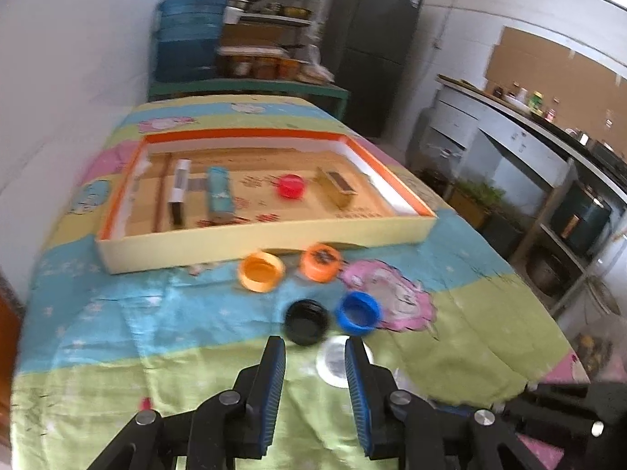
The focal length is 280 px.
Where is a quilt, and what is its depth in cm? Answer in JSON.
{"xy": [184, 341], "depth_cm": 15.3}
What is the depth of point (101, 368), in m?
0.124
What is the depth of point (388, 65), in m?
1.736
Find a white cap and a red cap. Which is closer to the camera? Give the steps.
White cap: pixel (334, 355), depth ≈ 16.3 cm
Red cap: pixel (291, 186), depth ≈ 27.8 cm
Compare the depths: 16.3 < 27.8
Answer: white cap
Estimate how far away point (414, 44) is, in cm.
169.8
